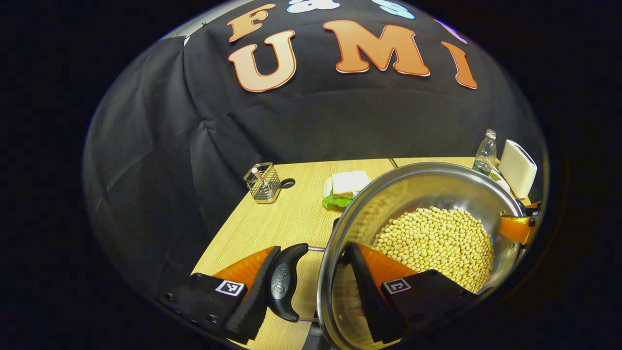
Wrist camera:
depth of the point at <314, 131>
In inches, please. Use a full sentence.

The z-distance from the camera to the point at <314, 131> is 21.8 in.

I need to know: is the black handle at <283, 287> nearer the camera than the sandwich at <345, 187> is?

yes

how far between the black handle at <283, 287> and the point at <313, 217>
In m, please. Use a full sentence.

The distance from the black handle at <283, 287> to the point at <313, 217> is 0.301 m.

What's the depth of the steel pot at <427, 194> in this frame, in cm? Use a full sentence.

The steel pot at <427, 194> sits 17.1 cm from the camera.

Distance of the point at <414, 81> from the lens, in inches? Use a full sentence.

Looking through the camera, the point at <414, 81> is about 12.6 in away.

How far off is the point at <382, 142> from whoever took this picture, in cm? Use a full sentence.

The estimated depth of the point at <382, 142> from the camera is 51.1 cm.

